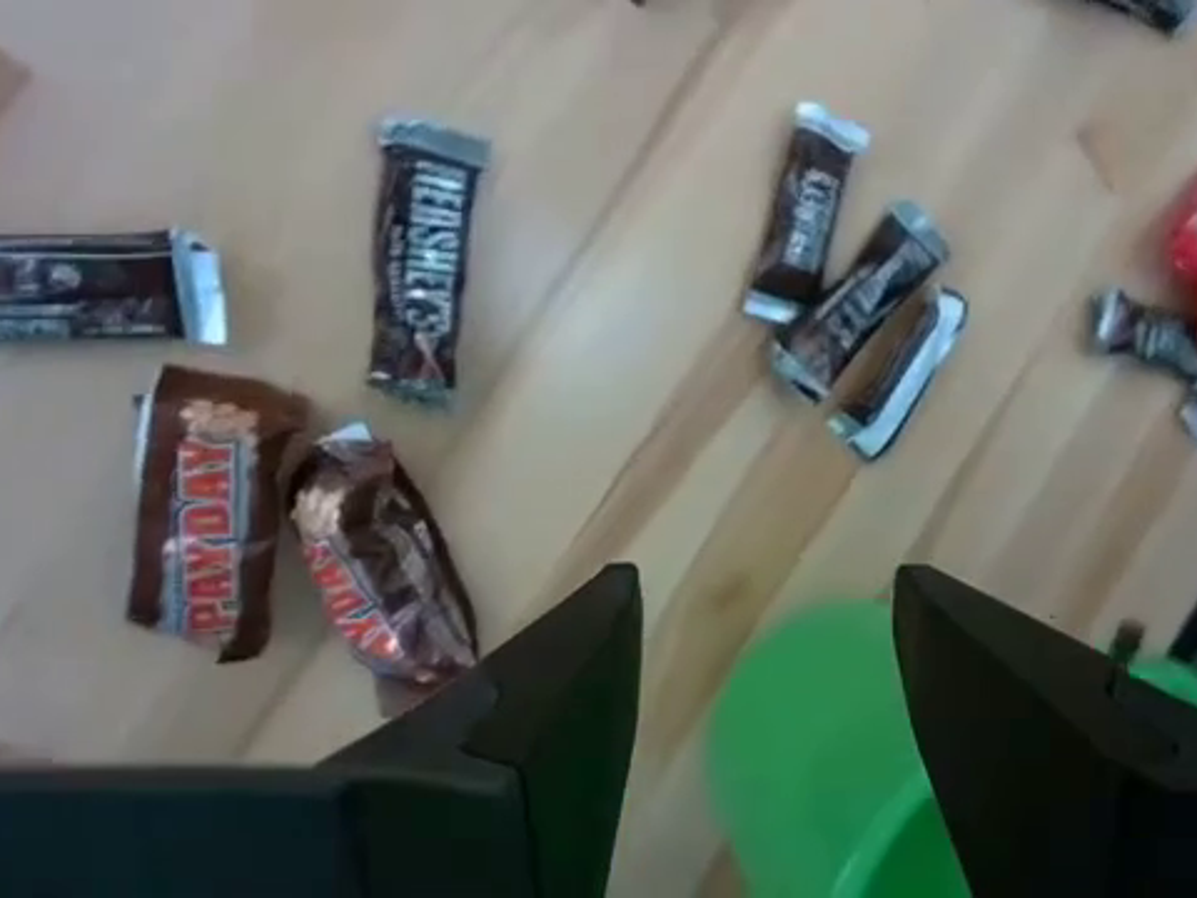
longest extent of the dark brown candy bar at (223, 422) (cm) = 7.5
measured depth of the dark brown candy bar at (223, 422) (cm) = 22.4
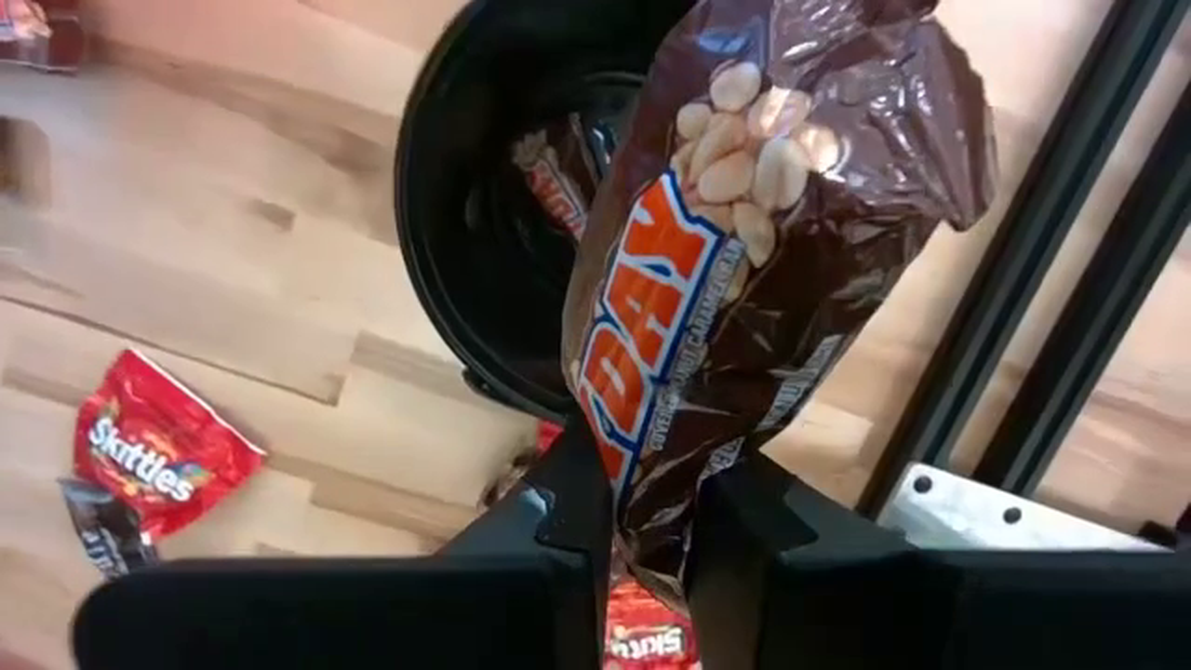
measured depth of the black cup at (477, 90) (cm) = 19.4
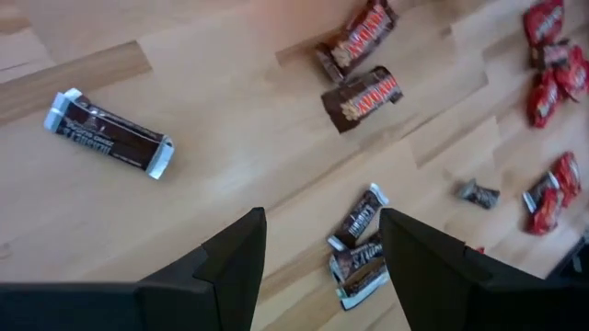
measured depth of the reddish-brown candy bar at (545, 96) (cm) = 41.7
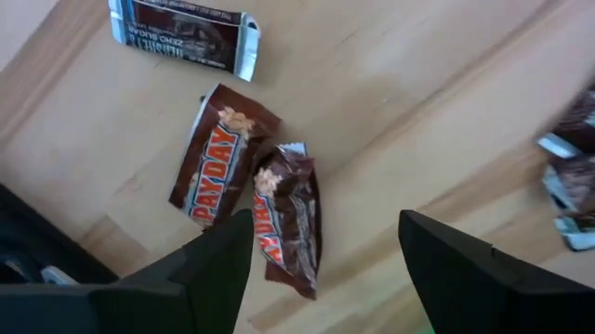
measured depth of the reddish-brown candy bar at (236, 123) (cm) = 15.6
